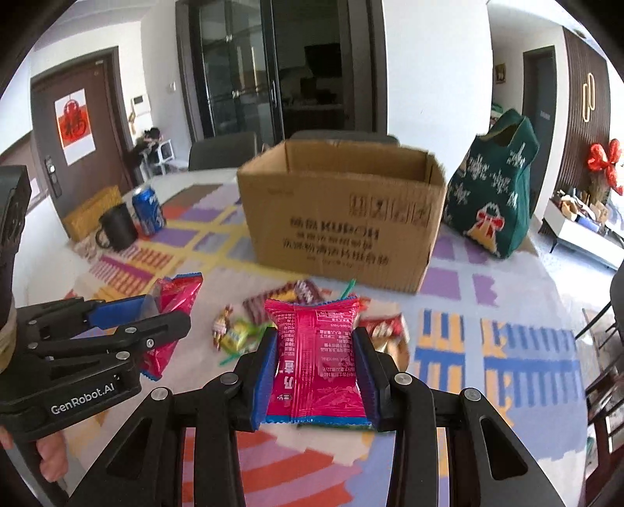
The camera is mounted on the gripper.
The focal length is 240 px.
Please tell me whether pixel (472,172) or the black mug at (117,226) is farther from the camera. Use a full sentence.
Answer: Of the pair pixel (472,172) and the black mug at (117,226), the one farther out is the black mug at (117,226).
Please tell me whether the blue can at (148,211) or the open cardboard box at (339,222) is farther from the camera. Use a full sentence.
Answer: Of the pair the blue can at (148,211) and the open cardboard box at (339,222), the one farther out is the blue can.
Please tell me whether the green knitted bag at (495,199) or pixel (372,212) is farther from the camera. Use a full sentence.
Answer: Of the pair the green knitted bag at (495,199) and pixel (372,212), the one farther out is the green knitted bag at (495,199).
Please tell me whether pixel (464,309) or pixel (458,183) is farther from the camera. Use a full sentence.
Answer: Of the pair pixel (464,309) and pixel (458,183), the one farther out is pixel (458,183).
